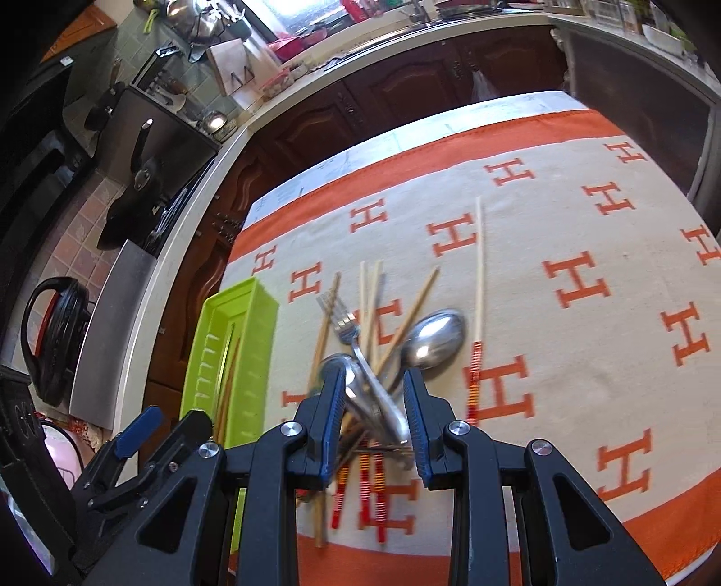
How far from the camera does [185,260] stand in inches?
18.45

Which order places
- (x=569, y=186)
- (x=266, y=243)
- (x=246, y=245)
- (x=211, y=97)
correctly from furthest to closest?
(x=211, y=97) > (x=246, y=245) > (x=266, y=243) > (x=569, y=186)

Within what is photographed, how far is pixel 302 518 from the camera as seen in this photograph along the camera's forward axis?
187 millimetres

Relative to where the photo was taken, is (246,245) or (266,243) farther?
(246,245)

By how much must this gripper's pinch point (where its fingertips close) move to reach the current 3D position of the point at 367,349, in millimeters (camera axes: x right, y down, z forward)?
(-6, -3, 101)

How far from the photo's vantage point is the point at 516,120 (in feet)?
0.932

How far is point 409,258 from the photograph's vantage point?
0.261 meters

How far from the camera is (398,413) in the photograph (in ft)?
0.607

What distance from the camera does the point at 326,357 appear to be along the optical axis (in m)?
0.250

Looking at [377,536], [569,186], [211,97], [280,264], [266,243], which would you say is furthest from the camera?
[211,97]

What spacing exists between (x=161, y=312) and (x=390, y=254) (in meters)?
0.411

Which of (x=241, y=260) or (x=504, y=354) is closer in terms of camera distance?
(x=504, y=354)

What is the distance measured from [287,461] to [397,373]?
14.5 centimetres

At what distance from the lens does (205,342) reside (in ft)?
1.044

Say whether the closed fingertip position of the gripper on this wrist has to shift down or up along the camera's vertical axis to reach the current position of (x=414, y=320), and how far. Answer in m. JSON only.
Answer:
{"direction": "up", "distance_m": 0.028}

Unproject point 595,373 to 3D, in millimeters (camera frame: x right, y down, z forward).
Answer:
(154, 44, 142)

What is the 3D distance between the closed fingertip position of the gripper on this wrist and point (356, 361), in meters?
0.096

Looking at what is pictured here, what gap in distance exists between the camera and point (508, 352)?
0.181m

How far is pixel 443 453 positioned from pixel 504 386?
121 mm

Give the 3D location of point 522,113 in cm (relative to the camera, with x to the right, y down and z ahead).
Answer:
(22.4, -29.4, 29.1)

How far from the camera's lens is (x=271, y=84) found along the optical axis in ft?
2.635

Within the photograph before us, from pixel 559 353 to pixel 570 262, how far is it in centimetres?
7.9

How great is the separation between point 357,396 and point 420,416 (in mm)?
113

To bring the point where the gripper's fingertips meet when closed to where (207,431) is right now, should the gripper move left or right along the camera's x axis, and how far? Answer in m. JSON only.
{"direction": "left", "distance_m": 0.096}

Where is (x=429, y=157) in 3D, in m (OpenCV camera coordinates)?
(0.074, -0.201, 0.321)

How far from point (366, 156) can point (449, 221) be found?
0.228m

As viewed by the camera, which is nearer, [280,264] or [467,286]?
[467,286]
